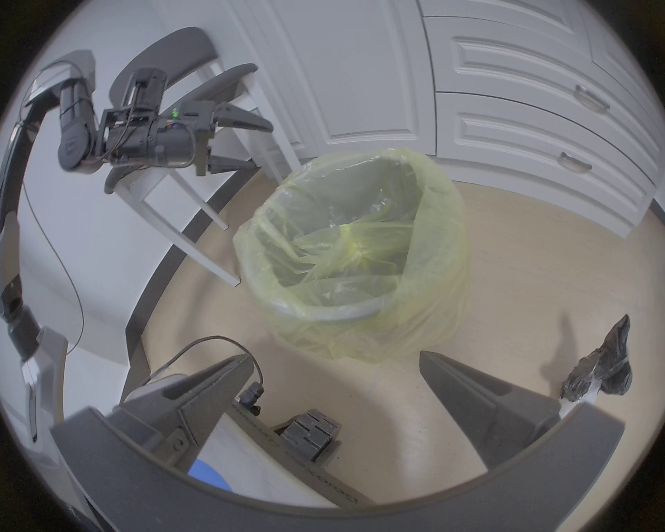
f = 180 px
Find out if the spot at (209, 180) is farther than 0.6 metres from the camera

Yes

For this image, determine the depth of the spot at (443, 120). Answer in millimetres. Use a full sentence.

From where the picture was taken, the spot at (443, 120) is about 321 millimetres away.

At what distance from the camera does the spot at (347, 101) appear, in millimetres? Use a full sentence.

The spot at (347, 101) sits 388 millimetres from the camera.

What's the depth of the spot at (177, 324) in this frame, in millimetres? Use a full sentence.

Seen from the camera, the spot at (177, 324) lies at a depth of 529 millimetres.

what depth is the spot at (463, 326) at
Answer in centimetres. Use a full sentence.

The range from the camera to the spot at (463, 326) is 27.8 centimetres.

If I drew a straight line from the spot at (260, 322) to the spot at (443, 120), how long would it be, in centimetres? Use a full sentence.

As the crow flies, the spot at (260, 322) to the spot at (443, 120) is 68.5 centimetres.

